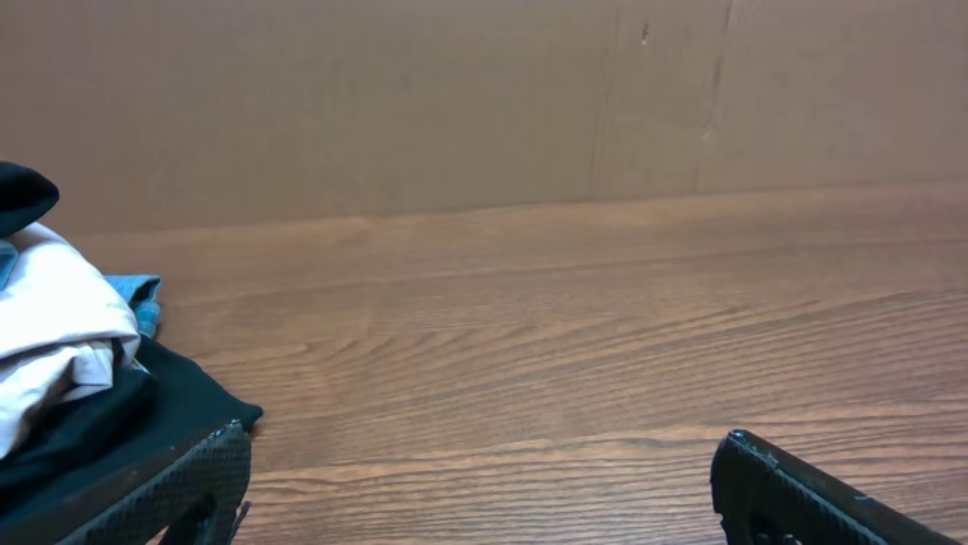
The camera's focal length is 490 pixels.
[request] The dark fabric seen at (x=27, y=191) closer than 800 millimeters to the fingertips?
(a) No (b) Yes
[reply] b
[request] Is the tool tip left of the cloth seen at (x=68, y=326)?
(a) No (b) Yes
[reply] a
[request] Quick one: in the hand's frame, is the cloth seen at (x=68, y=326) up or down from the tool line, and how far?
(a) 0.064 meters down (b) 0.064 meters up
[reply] a
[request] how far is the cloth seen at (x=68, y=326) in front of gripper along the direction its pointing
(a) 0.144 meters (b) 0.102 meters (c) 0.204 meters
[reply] a
